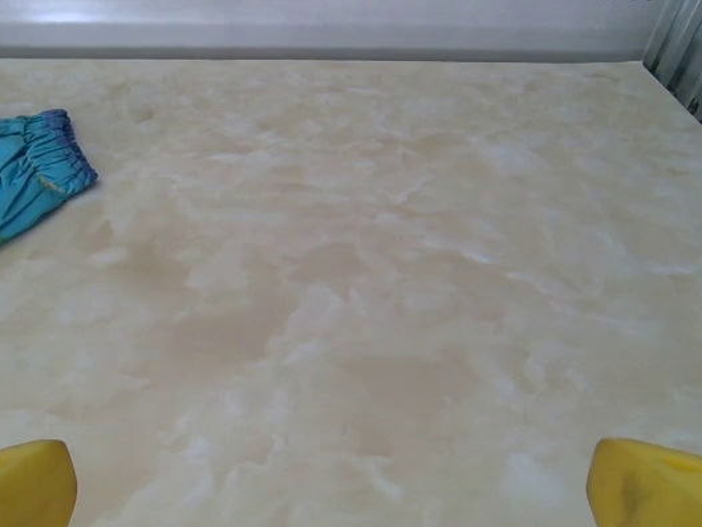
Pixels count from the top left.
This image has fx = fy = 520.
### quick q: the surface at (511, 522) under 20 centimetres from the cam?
Yes.

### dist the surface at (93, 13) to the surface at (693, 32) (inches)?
18.7

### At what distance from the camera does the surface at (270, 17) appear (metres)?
0.416

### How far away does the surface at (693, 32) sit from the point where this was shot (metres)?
0.424

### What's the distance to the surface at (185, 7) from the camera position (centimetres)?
40.6

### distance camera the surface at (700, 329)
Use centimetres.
23.0

